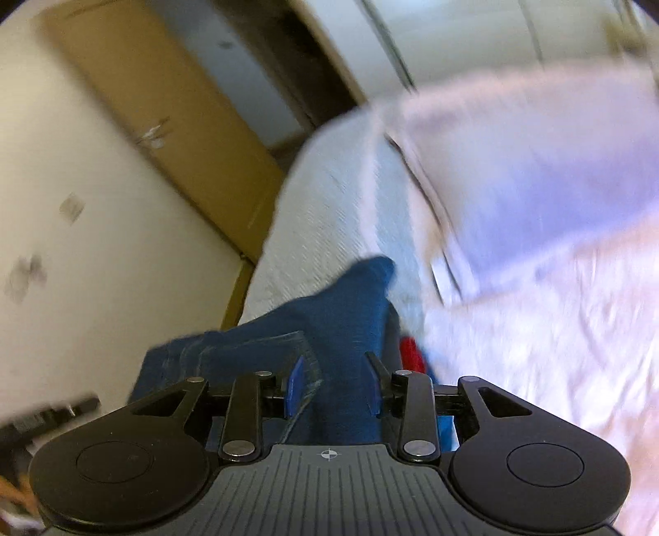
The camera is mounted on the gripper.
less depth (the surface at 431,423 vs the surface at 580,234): the surface at 431,423
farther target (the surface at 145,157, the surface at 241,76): the surface at 241,76
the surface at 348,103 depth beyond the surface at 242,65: 1.8 feet
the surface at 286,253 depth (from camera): 2.0 feet
